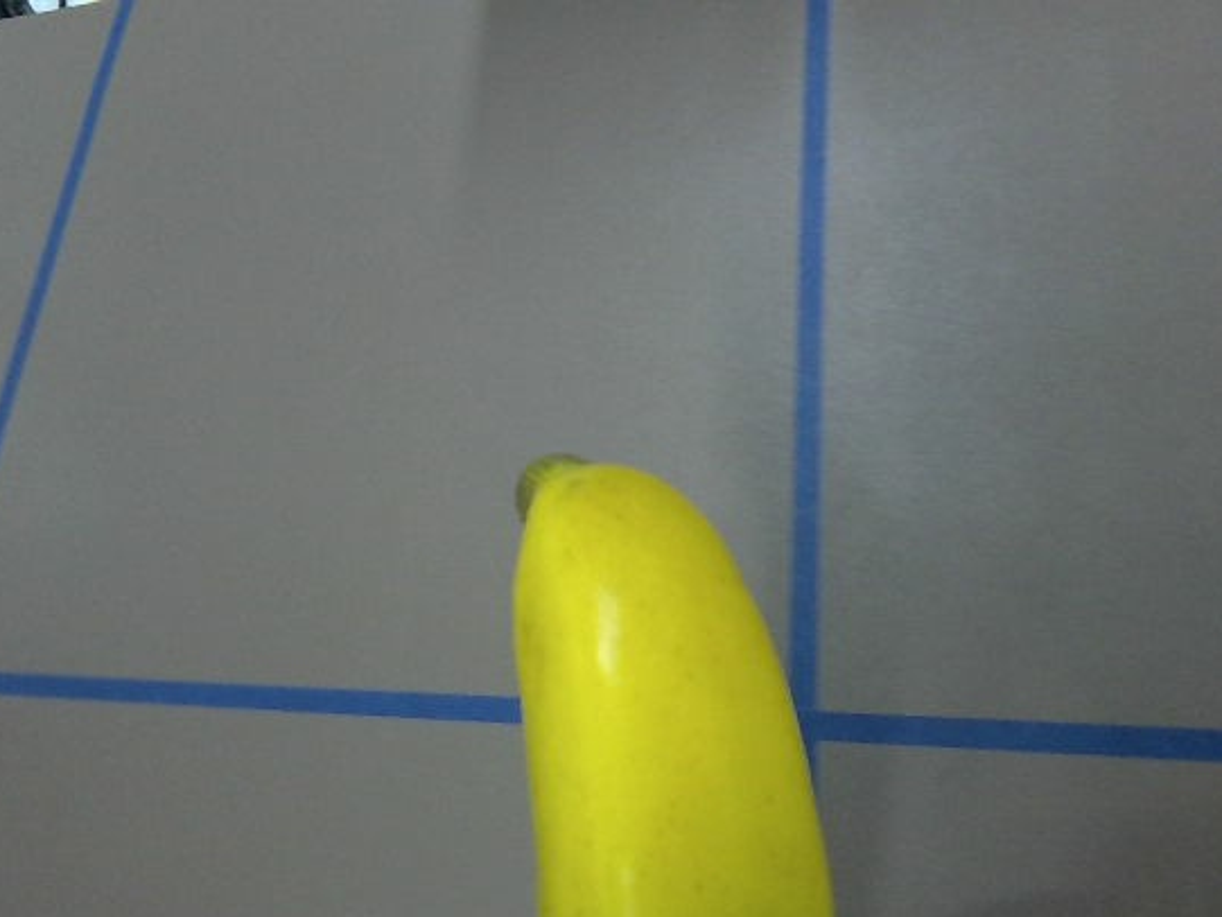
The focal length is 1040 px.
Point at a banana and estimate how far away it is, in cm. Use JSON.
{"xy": [685, 904], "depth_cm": 12.7}
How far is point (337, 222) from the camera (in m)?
0.50
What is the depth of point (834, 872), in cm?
34.7
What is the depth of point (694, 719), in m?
0.14
